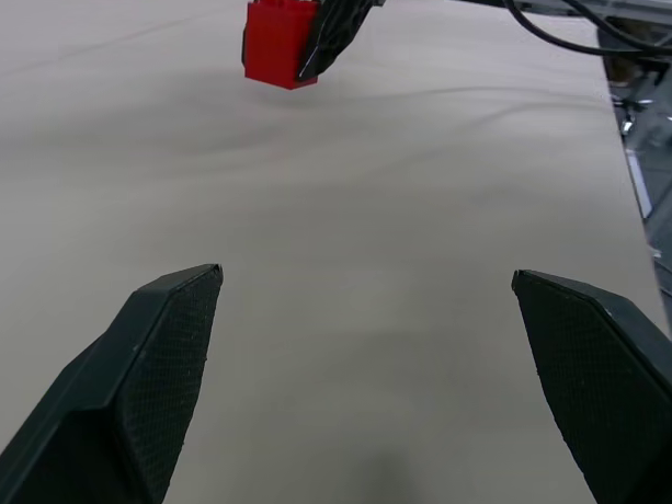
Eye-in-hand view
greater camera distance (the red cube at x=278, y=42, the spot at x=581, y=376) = the red cube at x=278, y=42
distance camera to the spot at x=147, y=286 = 0.079 metres
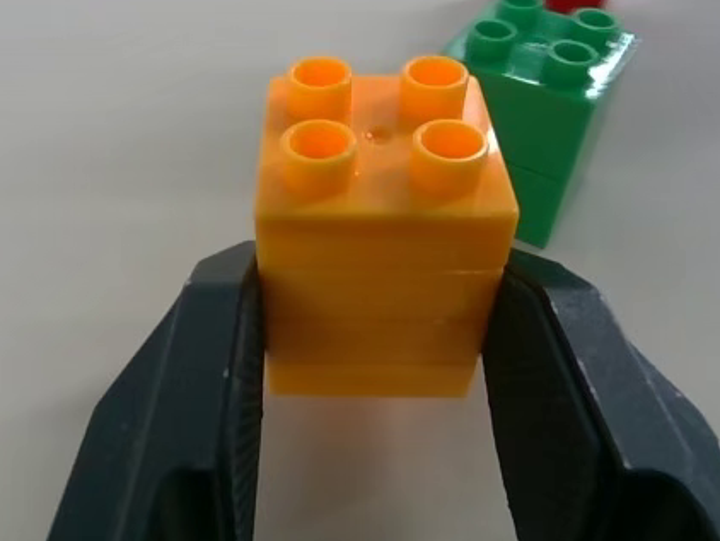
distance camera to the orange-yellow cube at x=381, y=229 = 0.082 metres
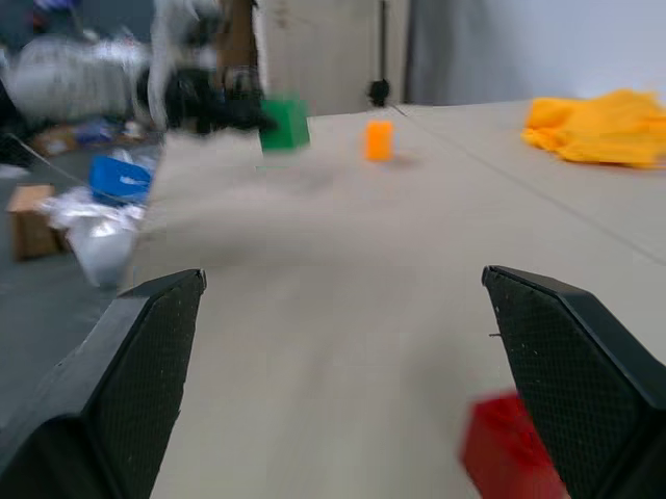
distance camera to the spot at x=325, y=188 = 0.455 metres
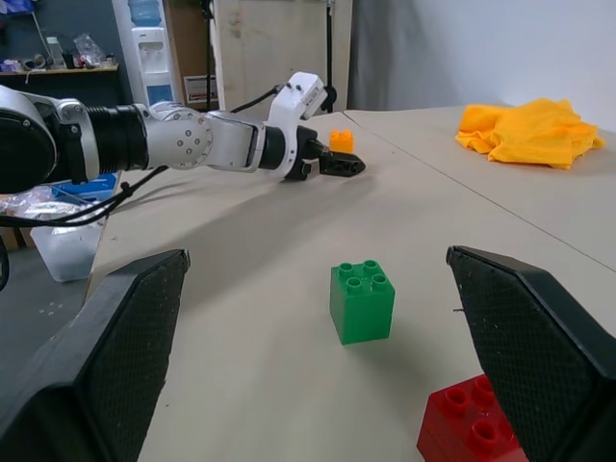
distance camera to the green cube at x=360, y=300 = 0.222 metres
